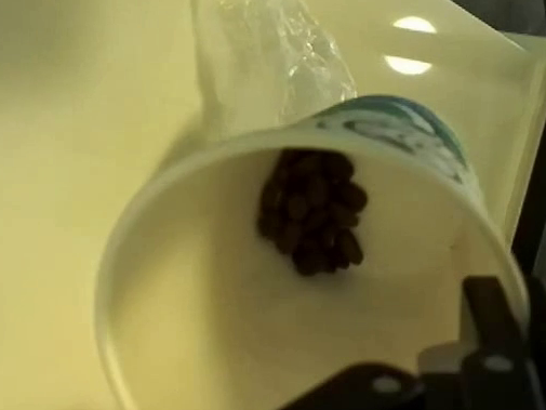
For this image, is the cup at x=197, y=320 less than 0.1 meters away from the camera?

no

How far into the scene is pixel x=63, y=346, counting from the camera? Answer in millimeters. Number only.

448

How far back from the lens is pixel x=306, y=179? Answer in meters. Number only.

0.236

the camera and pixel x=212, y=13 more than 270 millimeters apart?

yes

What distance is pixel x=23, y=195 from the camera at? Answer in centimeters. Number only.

40.0

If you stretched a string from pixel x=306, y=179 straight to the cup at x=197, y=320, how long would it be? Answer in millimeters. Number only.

62

